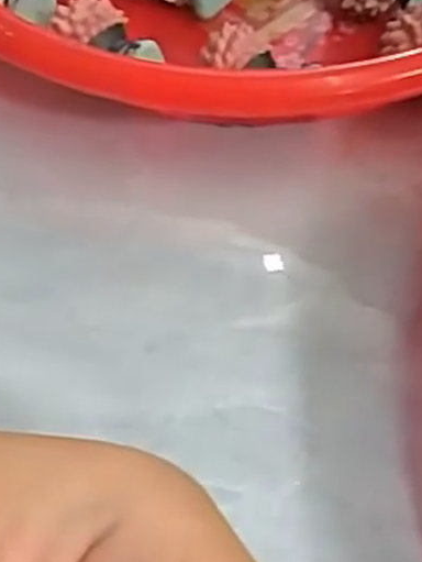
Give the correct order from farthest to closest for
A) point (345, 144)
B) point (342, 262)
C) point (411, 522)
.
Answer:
point (345, 144)
point (342, 262)
point (411, 522)

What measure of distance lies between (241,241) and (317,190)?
0.023m

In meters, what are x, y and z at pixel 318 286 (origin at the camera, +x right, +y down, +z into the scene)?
(0.023, 0.001, 0.182)

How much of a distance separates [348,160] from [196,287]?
0.051 meters

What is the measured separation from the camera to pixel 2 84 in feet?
0.726

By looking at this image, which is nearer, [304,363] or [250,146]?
[304,363]

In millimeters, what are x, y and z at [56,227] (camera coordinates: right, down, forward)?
(-34, -12, 197)

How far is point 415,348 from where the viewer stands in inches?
6.84

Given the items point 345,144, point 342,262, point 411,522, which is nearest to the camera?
point 411,522

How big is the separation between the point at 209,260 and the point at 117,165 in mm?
36

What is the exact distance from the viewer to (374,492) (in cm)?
15.6

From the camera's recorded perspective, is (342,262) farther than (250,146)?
No

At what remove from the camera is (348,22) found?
224 mm

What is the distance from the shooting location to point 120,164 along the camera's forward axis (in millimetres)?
205

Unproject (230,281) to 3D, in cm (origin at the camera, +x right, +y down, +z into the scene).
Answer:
(0.4, 0.0, 18.4)

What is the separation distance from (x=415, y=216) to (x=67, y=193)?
0.259 ft

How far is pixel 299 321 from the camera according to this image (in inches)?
6.99

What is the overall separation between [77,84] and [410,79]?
71 mm

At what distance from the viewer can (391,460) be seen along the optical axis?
160 millimetres

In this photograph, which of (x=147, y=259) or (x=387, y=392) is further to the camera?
(x=147, y=259)

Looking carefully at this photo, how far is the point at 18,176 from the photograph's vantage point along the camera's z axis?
20.5cm

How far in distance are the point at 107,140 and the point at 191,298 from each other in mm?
51

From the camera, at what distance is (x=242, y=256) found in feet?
0.617
